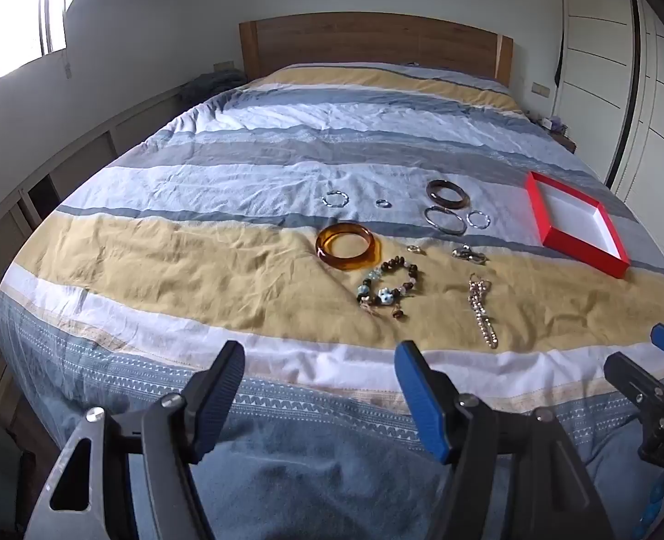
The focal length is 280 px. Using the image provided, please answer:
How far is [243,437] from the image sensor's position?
17.8 cm

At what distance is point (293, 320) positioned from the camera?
278mm

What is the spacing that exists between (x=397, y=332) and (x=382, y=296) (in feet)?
0.140

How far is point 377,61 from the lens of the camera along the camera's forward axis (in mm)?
1453

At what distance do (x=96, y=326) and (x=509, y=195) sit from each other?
0.697m

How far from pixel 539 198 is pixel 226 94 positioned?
4.548ft

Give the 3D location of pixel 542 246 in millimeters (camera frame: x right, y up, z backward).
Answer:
(340, 37, -359)

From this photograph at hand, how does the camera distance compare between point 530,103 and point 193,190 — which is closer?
point 193,190

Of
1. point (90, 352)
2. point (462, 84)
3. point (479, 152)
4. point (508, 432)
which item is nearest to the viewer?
point (508, 432)

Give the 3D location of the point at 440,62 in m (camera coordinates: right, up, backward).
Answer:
(0.729, 1.357, -1.380)

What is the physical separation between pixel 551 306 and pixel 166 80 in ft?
7.092

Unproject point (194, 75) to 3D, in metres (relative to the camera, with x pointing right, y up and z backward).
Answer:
(-1.004, 1.455, -1.541)

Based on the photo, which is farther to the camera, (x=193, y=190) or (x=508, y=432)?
(x=193, y=190)

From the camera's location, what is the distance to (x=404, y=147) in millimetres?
595

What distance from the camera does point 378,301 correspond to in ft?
0.959

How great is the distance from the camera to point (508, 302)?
0.938ft

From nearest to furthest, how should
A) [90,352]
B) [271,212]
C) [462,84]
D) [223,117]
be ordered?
[90,352]
[271,212]
[223,117]
[462,84]

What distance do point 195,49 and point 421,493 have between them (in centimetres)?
242.8

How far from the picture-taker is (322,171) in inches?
19.57

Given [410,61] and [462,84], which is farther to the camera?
[410,61]

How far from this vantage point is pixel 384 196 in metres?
0.438

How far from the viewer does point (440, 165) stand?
532 mm

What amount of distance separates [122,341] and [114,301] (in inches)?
2.78
